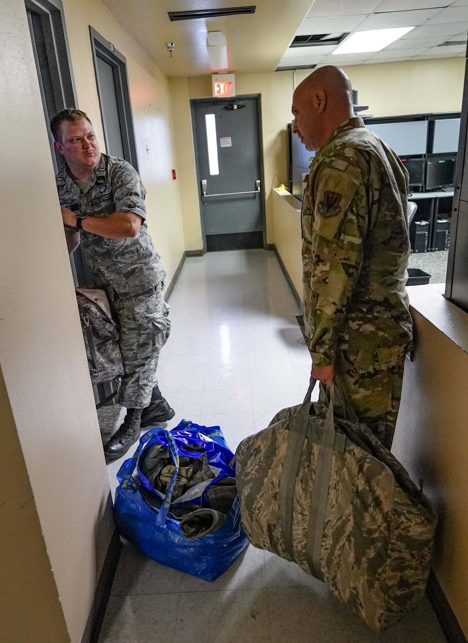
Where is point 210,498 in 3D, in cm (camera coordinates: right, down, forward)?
(-8, 59, 152)

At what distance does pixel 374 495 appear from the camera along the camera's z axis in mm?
1171

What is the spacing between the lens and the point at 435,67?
597 centimetres

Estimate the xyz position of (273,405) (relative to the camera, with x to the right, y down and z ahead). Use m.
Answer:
(0.21, 0.46, 2.48)

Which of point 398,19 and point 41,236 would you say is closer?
point 41,236

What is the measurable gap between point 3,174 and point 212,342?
2538 mm

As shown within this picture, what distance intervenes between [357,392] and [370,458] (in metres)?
0.23

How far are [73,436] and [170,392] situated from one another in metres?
1.43

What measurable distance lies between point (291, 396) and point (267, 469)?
4.10 feet

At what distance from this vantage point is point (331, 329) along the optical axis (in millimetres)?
1252

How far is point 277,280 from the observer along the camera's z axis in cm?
502

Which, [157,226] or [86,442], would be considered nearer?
[86,442]

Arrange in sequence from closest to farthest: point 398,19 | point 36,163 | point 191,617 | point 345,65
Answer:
point 36,163 → point 191,617 → point 398,19 → point 345,65

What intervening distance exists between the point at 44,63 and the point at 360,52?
4.21 metres

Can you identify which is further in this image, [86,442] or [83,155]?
[83,155]

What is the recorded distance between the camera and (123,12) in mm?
3170

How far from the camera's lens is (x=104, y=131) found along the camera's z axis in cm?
278

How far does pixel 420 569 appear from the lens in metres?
1.17

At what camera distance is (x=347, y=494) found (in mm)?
1196

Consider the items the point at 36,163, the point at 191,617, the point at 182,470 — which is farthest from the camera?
the point at 182,470

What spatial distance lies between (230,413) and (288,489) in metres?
1.14

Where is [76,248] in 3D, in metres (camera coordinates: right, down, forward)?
(-0.66, -0.31, 1.92)

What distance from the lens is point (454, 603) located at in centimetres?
122
